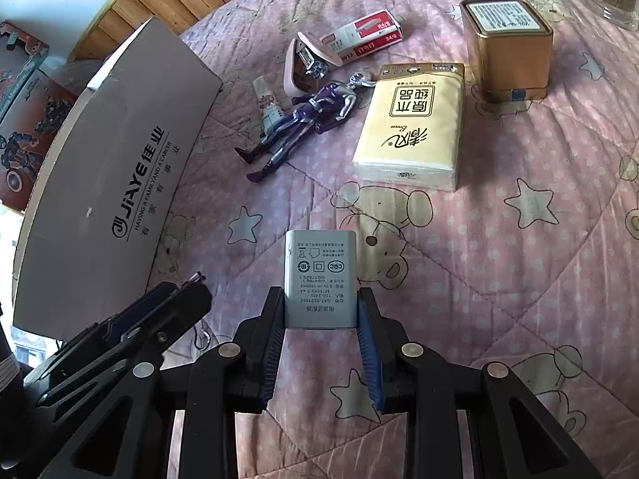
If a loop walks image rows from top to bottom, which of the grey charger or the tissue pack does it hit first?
The tissue pack.

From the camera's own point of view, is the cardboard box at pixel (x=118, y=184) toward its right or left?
Left.

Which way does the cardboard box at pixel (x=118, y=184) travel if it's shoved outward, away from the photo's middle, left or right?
Left.

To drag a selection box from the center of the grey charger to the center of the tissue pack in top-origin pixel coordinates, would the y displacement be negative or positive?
Negative.

